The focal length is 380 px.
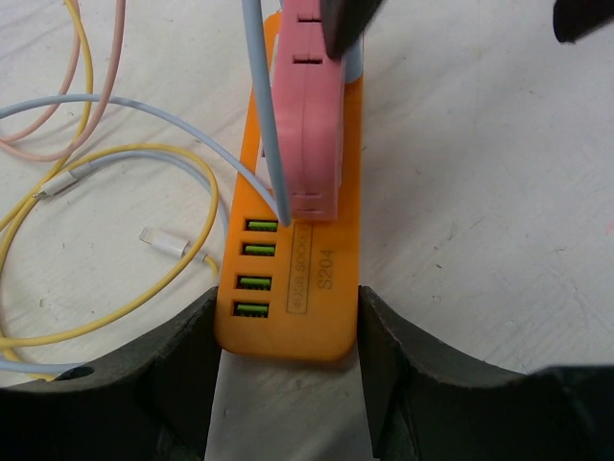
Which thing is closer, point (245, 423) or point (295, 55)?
point (295, 55)

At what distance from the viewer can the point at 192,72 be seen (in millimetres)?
209

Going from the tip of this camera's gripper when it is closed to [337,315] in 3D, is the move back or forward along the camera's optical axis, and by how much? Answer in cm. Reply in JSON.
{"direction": "back", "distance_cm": 2.5}

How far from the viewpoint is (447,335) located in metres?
0.149

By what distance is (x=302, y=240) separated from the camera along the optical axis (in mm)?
132

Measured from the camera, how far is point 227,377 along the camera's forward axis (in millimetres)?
147

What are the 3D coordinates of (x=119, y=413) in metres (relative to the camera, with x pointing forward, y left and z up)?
(0.061, 0.032, -0.030)

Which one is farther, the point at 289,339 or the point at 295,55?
the point at 289,339

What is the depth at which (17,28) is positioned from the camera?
0.755ft

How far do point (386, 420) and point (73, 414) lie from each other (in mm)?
75

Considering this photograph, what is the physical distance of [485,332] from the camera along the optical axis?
0.148 m

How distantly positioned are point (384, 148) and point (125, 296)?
0.137 metres

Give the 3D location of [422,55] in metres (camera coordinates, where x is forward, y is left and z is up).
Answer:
(0.205, -0.060, 0.099)

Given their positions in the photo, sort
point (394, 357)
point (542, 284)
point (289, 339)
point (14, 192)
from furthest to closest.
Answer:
1. point (14, 192)
2. point (542, 284)
3. point (289, 339)
4. point (394, 357)

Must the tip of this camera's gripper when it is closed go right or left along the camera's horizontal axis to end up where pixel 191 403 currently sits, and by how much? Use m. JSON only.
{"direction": "left", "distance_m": 0.025}

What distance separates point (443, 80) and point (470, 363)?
16.6 centimetres

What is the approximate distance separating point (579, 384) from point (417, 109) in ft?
0.583

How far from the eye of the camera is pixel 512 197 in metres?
0.170

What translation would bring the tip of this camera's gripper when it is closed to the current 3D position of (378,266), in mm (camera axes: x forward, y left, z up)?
(13, -36, 10)

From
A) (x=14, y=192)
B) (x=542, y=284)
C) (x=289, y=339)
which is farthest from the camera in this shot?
(x=14, y=192)

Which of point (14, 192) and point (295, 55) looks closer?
point (295, 55)

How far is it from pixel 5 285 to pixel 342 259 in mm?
153

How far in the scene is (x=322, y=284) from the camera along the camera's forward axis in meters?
0.126

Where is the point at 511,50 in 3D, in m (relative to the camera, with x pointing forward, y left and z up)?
(0.203, -0.109, 0.101)

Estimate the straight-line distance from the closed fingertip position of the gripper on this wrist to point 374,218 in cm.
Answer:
5.2

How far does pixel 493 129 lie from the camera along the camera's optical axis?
0.185 meters
